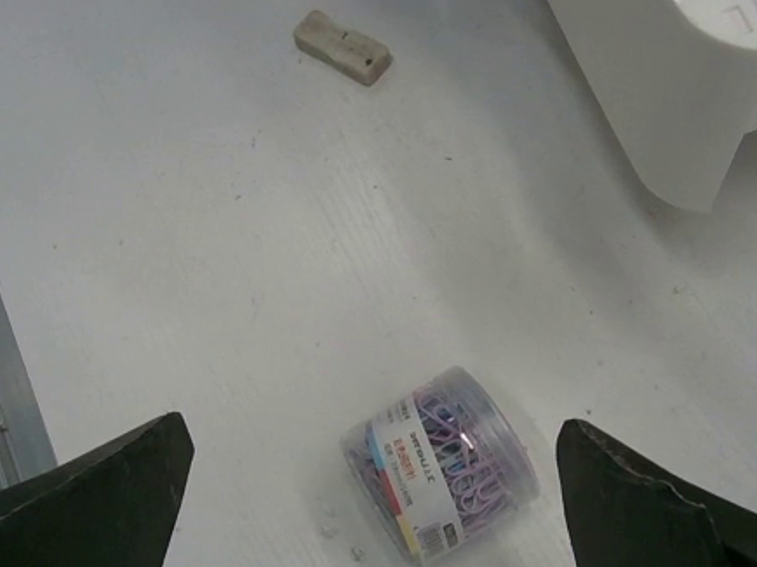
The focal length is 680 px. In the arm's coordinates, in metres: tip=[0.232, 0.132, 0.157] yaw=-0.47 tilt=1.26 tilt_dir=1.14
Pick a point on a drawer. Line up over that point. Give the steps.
Drawer: at (696, 63)
Spot straight below the gripper: (417, 503)
Gap right in the image ≈ 0.083 m
Gap up in the image ≈ 0.098 m
Image right, in the arm's axes = (cos(yaw), sin(yaw)) = (cos(-0.47), sin(-0.47)) = (0.892, -0.453)
Image up, in the arm's axes = (-sin(yaw), cos(yaw)) = (0.453, 0.892)
Move = gap right × image right + gap up × image up = 0.083 × (0.892, -0.453) + 0.098 × (0.453, 0.892) = (0.118, 0.050) m
Target = tip + move = (0.232, 0.132) + (0.118, 0.050) = (0.350, 0.182) m
Length of the move = √(0.118² + 0.050²) = 0.128 m
Lined up before the move (within 0.02 m)? 0.128 ≥ 0.02, so no
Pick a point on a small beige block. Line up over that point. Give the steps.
Small beige block: at (352, 53)
Spot straight below the gripper: (417, 503)
Gap right in the image ≈ -0.038 m
Gap up in the image ≈ 0.243 m
Image right, in the arm's axes = (cos(yaw), sin(yaw)) = (cos(-0.47), sin(-0.47)) = (0.892, -0.453)
Image up, in the arm's axes = (-sin(yaw), cos(yaw)) = (0.453, 0.892)
Move = gap right × image right + gap up × image up = -0.038 × (0.892, -0.453) + 0.243 × (0.453, 0.892) = (0.076, 0.234) m
Target = tip + move = (0.232, 0.132) + (0.076, 0.234) = (0.308, 0.366) m
Length of the move = √(0.076² + 0.234²) = 0.246 m
Lined up before the move (within 0.02 m)? 0.246 ≥ 0.02, so no
